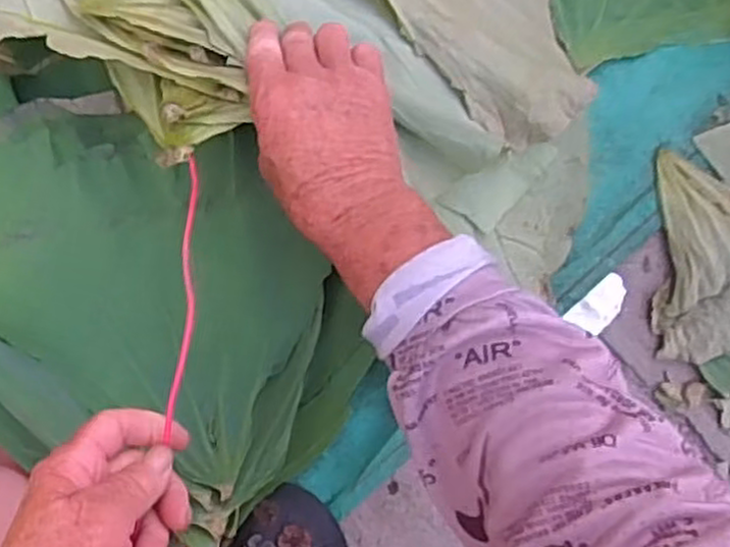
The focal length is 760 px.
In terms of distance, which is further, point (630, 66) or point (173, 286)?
point (630, 66)

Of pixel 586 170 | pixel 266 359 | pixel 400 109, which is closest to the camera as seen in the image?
pixel 400 109

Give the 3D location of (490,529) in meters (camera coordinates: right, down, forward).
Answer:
(0.052, 0.112, 0.345)

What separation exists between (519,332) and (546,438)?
50mm

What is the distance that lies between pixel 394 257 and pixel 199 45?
7.15 inches

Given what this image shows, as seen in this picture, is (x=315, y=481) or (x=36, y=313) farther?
(x=315, y=481)

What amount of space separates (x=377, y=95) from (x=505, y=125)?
143mm

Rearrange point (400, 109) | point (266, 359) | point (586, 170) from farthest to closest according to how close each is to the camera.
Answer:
point (586, 170) → point (266, 359) → point (400, 109)

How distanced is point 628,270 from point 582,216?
0.187ft

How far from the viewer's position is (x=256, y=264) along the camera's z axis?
54.1 cm

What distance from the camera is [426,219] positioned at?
38.6 cm

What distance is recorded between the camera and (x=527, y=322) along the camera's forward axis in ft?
1.14

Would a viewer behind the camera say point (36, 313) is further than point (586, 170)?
No

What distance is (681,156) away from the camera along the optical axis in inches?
25.74

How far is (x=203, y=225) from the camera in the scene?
54.6cm

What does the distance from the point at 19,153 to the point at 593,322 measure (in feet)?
1.49

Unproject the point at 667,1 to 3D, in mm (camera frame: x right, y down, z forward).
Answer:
(233, -217, 676)

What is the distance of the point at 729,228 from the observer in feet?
2.09

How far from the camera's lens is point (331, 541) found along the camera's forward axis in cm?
54.4

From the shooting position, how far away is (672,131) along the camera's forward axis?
0.66 metres

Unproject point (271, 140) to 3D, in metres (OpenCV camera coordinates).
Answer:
(-0.052, -0.070, 0.402)

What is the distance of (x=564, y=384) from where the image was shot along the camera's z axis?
32.9cm

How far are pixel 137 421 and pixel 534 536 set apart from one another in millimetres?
186
